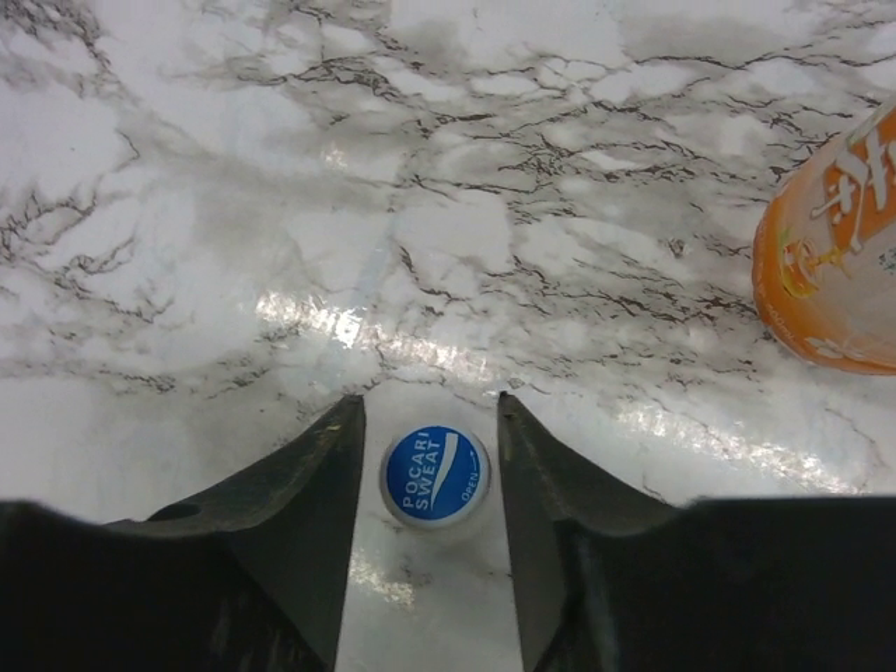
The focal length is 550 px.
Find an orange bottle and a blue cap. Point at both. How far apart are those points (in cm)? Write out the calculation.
Orange bottle: at (826, 237), depth ≈ 12.6 cm
Blue cap: at (434, 479), depth ≈ 13.9 cm
Offset in the image plane ≈ 10.9 cm
Depth offset = 13.9 - 12.6 = 1.3 cm
Total distance = √(offset in the image plane² + depth offset²) = √(10.9² + 1.3²) = 11.0 cm
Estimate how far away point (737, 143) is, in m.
0.186
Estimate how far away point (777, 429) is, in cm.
16.7
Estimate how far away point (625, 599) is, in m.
0.048
